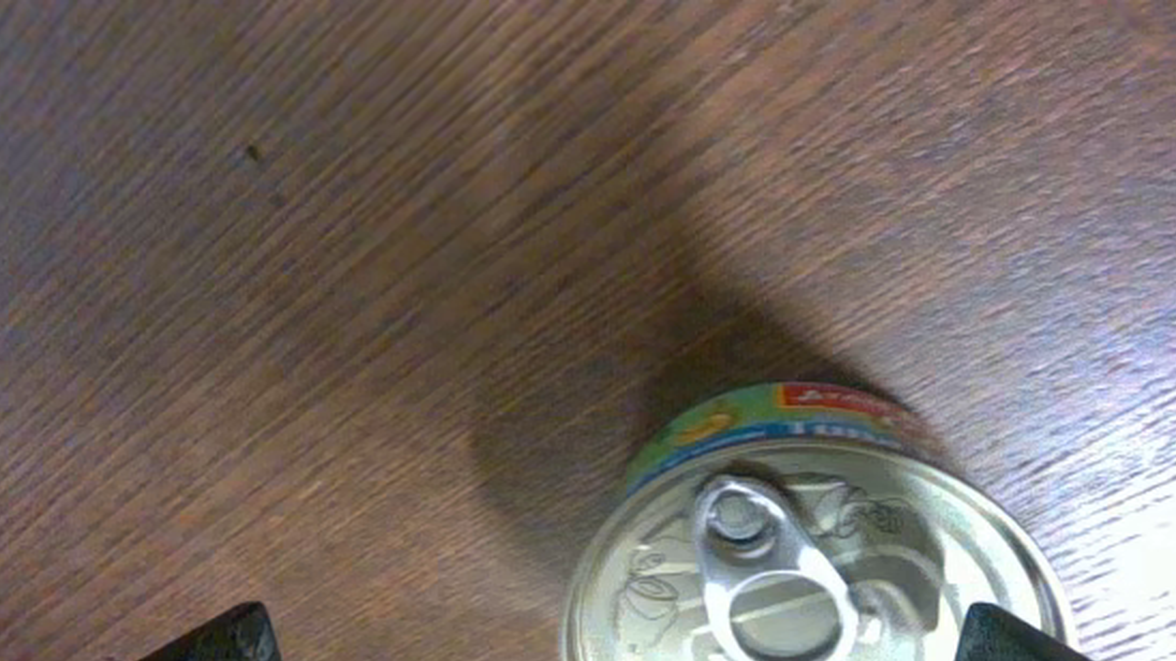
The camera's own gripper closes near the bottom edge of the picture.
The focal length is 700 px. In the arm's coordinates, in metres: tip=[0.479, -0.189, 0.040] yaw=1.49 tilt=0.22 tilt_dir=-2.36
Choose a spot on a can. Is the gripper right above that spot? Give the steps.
Can: pixel (795, 554)
Spot straight below the gripper: (631, 596)
Gap right in the picture ≈ 0.023 m
Gap up in the picture ≈ 0.009 m
Picture right, in the arm's axes = (cos(yaw), sin(yaw)) = (cos(1.49), sin(1.49)) = (0.081, 0.997)
Picture up, in the arm's axes = (-sin(yaw), cos(yaw)) = (-0.997, 0.081)
Move = gap right * picture right + gap up * picture up = 0.023 * (0.081, 0.997) + 0.009 * (-0.997, 0.081) = (-0.007, 0.024) m
Target = tip + move = (0.479, -0.189) + (-0.007, 0.024) = (0.472, -0.165) m
Length of the move = sqrt((-0.007)^2 + 0.024^2) = 0.025 m
Lined up (within 0.02 m)? 0.025 >= 0.02, so no
